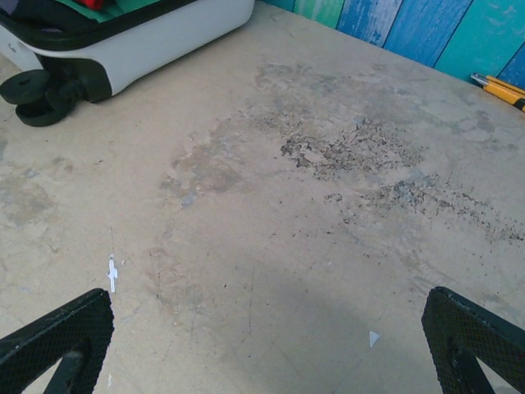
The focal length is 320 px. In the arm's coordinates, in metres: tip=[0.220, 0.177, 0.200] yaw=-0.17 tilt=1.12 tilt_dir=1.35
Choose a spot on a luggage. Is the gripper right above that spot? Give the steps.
Luggage: pixel (71, 59)
Where the gripper would land: (246, 381)
Gap right in the picture ≈ -0.204 m
Gap up in the picture ≈ 0.297 m
Picture right, in the arm's axes = (cos(yaw), sin(yaw)) = (cos(-0.17), sin(-0.17)) = (0.986, -0.169)
Picture up, in the arm's axes = (-sin(yaw), cos(yaw)) = (0.169, 0.986)
Move = gap right * picture right + gap up * picture up = -0.204 * (0.986, -0.169) + 0.297 * (0.169, 0.986) = (-0.151, 0.327) m
Target = tip + move = (0.220, 0.177) + (-0.151, 0.327) = (0.069, 0.504) m
Distance to move = sqrt((-0.151)^2 + 0.327^2) = 0.360 m
Lined up (within 0.02 m)? 0.360 >= 0.02, so no
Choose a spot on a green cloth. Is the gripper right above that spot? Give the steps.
Green cloth: pixel (102, 16)
Where the gripper would land: (246, 381)
Gap right in the picture ≈ -0.180 m
Gap up in the picture ≈ 0.353 m
Picture right, in the arm's axes = (cos(yaw), sin(yaw)) = (cos(-0.17), sin(-0.17)) = (0.986, -0.169)
Picture up, in the arm's axes = (-sin(yaw), cos(yaw)) = (0.169, 0.986)
Move = gap right * picture right + gap up * picture up = -0.180 * (0.986, -0.169) + 0.353 * (0.169, 0.986) = (-0.118, 0.378) m
Target = tip + move = (0.220, 0.177) + (-0.118, 0.378) = (0.102, 0.555) m
Distance to move = sqrt((-0.118)^2 + 0.378^2) = 0.396 m
Lined up (within 0.02 m)? 0.396 >= 0.02, so no
